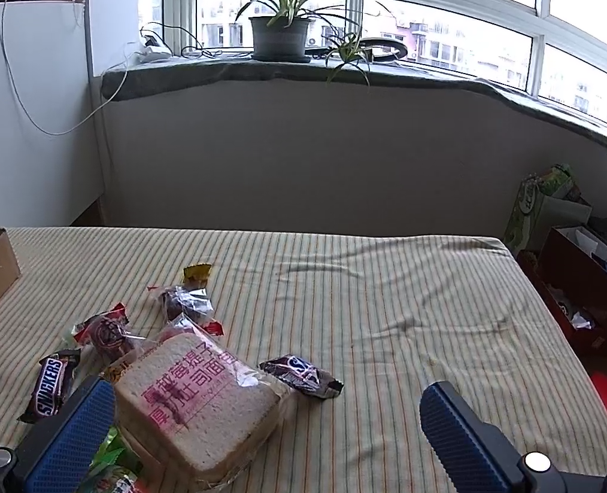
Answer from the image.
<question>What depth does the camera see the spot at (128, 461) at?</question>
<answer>About 185 mm.</answer>
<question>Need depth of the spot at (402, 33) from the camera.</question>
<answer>The depth is 1333 mm.</answer>
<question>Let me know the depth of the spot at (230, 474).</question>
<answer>Somewhere near 188 mm.</answer>
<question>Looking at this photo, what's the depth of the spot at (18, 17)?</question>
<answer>About 419 mm from the camera.</answer>
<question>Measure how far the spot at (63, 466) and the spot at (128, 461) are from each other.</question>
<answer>159 mm or so.</answer>
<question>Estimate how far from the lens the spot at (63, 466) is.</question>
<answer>I'd estimate 62 mm.</answer>
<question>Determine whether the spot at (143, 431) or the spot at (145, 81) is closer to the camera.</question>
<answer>The spot at (143, 431), by the look of it.</answer>
